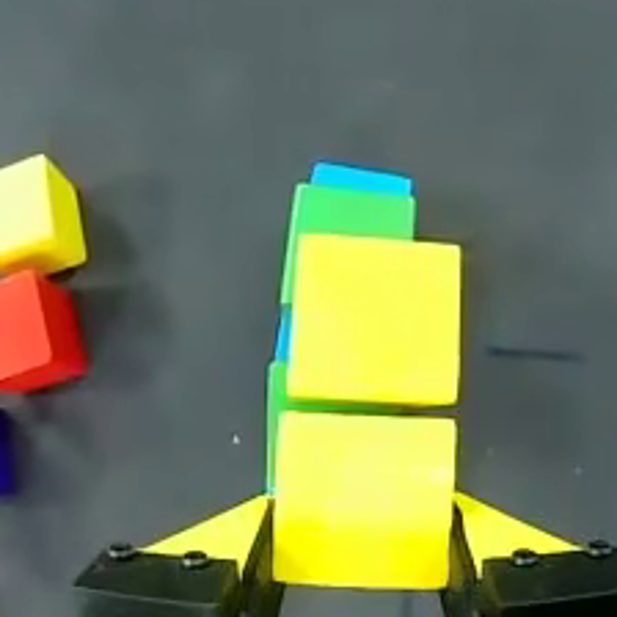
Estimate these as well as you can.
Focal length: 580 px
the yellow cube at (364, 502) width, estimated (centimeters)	3
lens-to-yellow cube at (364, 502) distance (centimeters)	9
